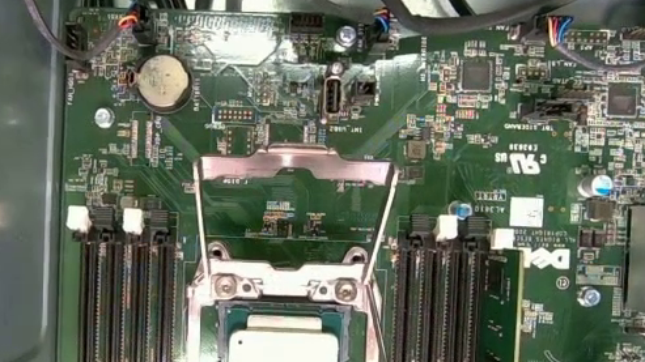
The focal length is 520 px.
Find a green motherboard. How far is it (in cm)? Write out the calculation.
Location: (520, 156)
Edge pixels: (62, 243), (629, 275)
Apparent span = √((629 − 62)² + (275 − 243)²) = 568 px
Real span ≈ 22.9 cm
Distance = focal length × real span ÷ apparent span = 520 × 22.9 ÷ 568 = 21.0 cm
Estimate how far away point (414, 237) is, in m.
0.196
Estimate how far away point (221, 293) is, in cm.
20.3
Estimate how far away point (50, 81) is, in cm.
20.1
